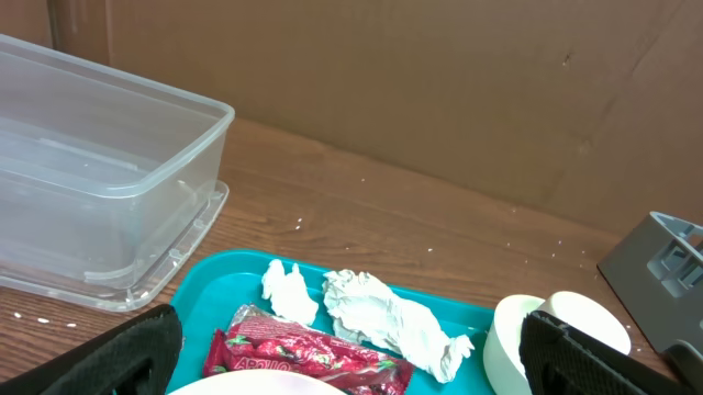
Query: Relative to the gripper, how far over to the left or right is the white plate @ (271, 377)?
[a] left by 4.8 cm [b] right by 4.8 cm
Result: [a] left by 4.8 cm
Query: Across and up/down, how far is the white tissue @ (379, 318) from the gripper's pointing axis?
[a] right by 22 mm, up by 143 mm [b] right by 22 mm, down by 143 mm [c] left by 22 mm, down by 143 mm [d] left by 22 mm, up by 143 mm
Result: [b] right by 22 mm, down by 143 mm
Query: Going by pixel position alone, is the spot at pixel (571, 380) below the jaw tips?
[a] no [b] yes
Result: [b] yes
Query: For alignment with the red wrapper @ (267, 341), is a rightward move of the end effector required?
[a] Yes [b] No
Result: [b] No
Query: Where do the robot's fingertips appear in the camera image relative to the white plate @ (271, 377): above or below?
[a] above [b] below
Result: [a] above
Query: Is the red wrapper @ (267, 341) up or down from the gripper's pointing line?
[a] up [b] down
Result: [b] down
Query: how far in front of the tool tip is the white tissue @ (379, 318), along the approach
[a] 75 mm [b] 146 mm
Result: [b] 146 mm
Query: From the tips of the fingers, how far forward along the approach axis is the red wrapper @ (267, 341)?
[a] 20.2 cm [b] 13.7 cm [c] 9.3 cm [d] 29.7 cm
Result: [c] 9.3 cm
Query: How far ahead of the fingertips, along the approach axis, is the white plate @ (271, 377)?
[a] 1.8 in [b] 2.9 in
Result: [b] 2.9 in
